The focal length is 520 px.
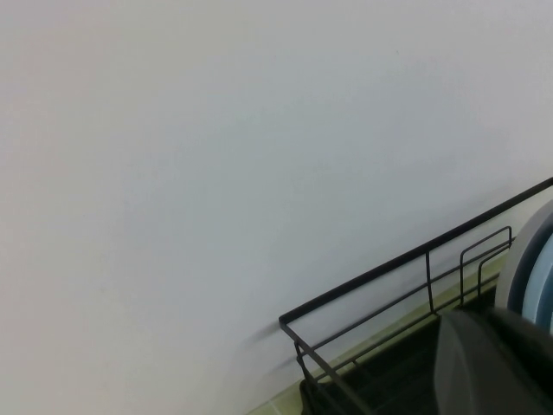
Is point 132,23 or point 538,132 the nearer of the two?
point 132,23

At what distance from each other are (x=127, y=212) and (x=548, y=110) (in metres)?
0.541

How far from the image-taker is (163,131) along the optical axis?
42.0 cm

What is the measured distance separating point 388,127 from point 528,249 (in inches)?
7.07

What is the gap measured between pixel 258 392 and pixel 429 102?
14.70 inches

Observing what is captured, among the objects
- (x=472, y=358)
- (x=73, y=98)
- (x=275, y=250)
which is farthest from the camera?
(x=275, y=250)

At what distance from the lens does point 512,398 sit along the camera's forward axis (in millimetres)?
75

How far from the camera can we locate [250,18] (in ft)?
1.400

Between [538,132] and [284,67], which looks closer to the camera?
[284,67]

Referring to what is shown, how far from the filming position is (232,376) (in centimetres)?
56.7

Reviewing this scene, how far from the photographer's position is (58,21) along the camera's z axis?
35.7cm

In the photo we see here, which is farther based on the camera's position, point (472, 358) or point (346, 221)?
point (346, 221)

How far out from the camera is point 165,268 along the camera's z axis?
0.470 m

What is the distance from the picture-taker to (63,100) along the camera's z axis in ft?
1.233

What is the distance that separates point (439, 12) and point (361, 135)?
0.141m

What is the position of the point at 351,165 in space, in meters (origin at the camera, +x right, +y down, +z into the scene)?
(0.078, -0.044, 0.541)

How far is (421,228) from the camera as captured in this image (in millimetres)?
636

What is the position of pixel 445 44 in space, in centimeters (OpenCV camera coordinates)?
(17.3, -16.7, 54.4)

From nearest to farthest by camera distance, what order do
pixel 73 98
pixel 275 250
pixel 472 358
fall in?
pixel 472 358
pixel 73 98
pixel 275 250

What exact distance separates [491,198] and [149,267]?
1.489 ft

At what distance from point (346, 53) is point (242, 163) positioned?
0.140m

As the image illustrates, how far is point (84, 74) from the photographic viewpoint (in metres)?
0.377

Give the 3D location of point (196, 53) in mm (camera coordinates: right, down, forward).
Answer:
(-63, -121, 412)
